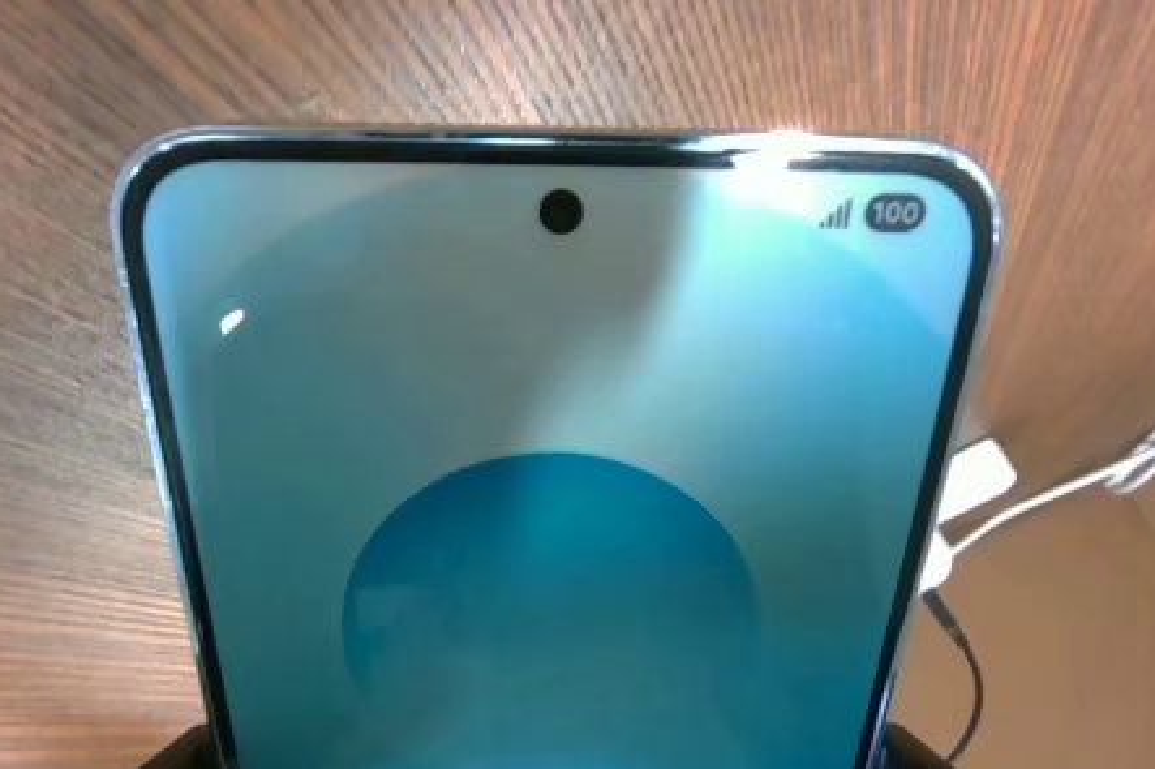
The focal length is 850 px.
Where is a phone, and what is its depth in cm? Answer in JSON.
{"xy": [556, 368], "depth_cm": 7.0}
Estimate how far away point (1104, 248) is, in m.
0.31
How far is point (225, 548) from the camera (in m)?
0.08
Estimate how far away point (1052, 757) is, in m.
0.78
